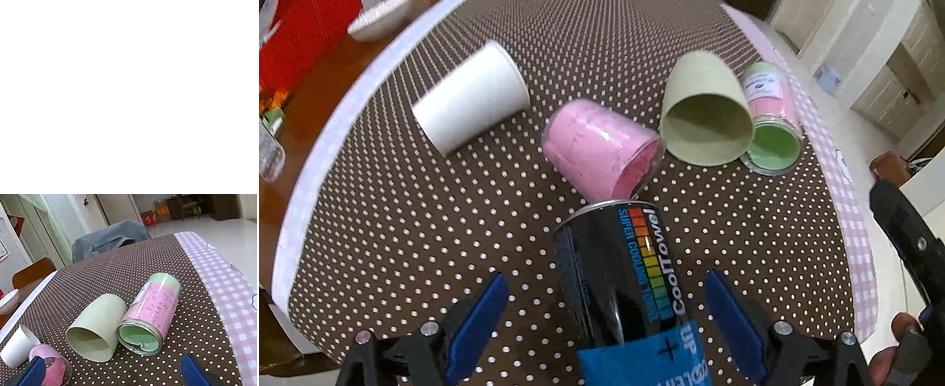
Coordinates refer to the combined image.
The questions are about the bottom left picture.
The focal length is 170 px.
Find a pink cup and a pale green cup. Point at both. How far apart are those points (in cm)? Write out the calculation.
Pink cup: at (55, 367), depth ≈ 24.4 cm
Pale green cup: at (97, 329), depth ≈ 22.6 cm
Difference in the image plane ≈ 9.5 cm
Depth difference = 24.4 - 22.6 = 1.8 cm
Straight-line distance = sqrt(difference in the image plane^2 + depth difference^2) = sqrt(9.5^2 + 1.8^2) = 9.7 cm
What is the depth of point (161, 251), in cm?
53.3
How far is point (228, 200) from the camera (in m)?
2.410
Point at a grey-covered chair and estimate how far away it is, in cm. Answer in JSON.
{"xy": [110, 236], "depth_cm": 95.9}
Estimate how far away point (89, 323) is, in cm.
23.1
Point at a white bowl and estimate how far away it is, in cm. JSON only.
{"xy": [7, 302], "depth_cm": 64.8}
